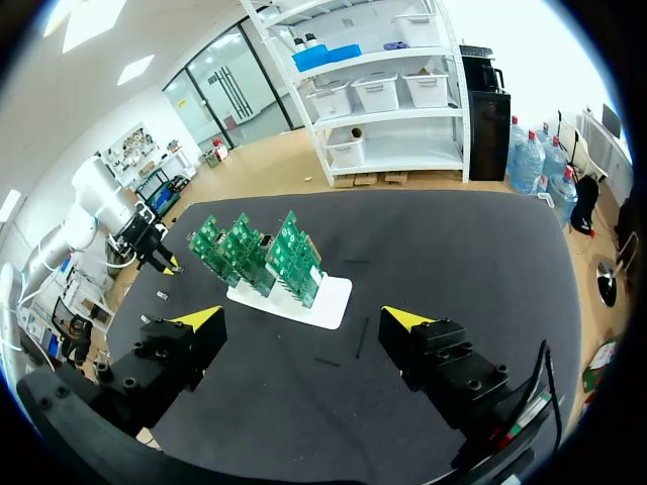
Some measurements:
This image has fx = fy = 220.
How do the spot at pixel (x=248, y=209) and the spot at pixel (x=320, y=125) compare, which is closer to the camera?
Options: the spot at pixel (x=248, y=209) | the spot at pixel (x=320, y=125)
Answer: the spot at pixel (x=248, y=209)
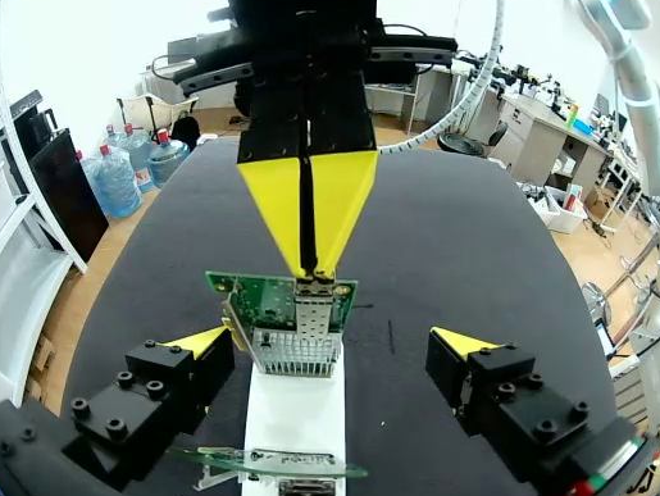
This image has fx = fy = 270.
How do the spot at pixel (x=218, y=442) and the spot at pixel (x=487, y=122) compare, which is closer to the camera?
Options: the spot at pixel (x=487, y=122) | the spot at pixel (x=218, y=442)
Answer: the spot at pixel (x=218, y=442)
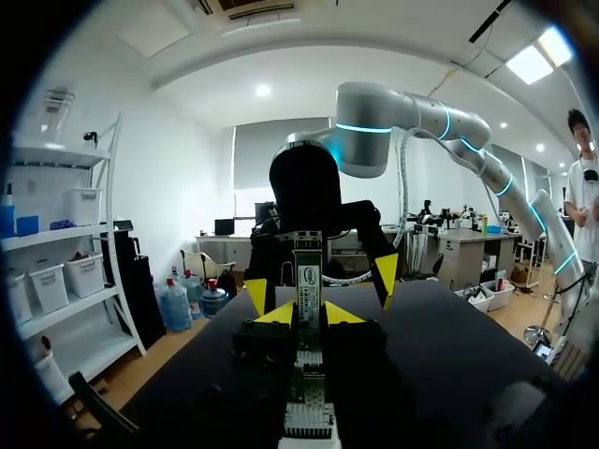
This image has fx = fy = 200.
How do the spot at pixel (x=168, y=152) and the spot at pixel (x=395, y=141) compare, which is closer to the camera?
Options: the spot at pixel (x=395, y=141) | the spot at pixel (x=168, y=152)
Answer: the spot at pixel (x=168, y=152)
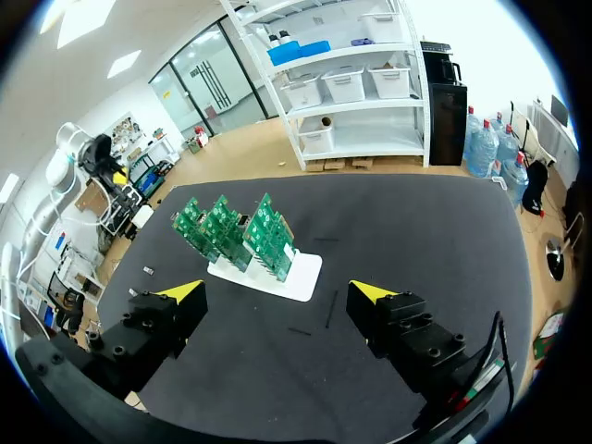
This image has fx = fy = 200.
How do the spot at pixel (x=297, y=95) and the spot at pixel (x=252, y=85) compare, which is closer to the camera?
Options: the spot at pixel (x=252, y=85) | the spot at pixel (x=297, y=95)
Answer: the spot at pixel (x=297, y=95)
